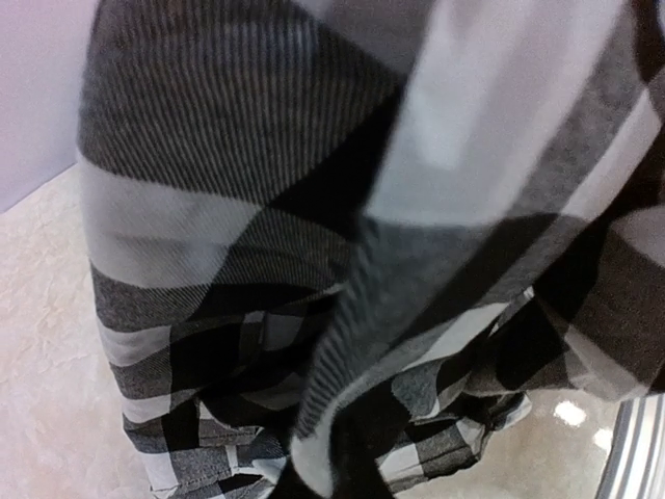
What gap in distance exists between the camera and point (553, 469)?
8.15 inches

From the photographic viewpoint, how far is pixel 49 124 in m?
0.36

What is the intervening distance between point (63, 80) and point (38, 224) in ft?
0.64

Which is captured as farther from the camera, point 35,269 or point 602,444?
point 35,269

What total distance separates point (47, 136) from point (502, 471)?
2.076 feet

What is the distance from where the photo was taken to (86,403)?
0.22 m

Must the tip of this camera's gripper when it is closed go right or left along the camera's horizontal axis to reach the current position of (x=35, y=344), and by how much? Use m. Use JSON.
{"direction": "left", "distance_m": 0.271}

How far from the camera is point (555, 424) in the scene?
23.3 cm

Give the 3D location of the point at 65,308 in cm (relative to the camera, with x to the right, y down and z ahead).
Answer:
(-25.0, 6.1, 26.8)

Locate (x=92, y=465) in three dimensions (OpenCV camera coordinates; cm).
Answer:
(-17.7, 16.5, 18.7)

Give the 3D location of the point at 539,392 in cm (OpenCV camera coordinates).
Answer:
(18.3, 12.9, 25.2)

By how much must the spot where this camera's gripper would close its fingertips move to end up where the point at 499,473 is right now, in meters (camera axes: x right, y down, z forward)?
(0.129, 0.122, 0.116)

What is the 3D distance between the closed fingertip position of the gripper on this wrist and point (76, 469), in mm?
241

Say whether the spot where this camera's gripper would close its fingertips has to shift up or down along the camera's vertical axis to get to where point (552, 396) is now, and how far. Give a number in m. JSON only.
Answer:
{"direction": "down", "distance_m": 0.082}

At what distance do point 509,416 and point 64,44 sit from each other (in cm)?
62.0

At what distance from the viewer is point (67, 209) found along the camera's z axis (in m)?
0.35

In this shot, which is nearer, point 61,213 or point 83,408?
point 83,408

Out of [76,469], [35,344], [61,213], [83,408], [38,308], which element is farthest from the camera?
[61,213]

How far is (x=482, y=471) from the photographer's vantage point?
0.21 meters

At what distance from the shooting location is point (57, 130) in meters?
0.37

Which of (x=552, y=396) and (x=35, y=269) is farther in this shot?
(x=35, y=269)

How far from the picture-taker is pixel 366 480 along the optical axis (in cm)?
6.0

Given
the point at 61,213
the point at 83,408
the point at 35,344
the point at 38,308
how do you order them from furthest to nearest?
the point at 61,213 → the point at 38,308 → the point at 35,344 → the point at 83,408

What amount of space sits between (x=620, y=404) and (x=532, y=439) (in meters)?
0.12

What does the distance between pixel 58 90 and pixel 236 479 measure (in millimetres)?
493

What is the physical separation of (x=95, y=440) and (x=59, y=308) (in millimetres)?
136

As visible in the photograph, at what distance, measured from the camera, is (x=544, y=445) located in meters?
0.22
